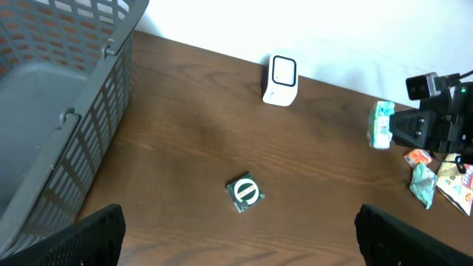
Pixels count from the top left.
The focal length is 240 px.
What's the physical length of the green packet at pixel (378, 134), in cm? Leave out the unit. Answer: 7.6
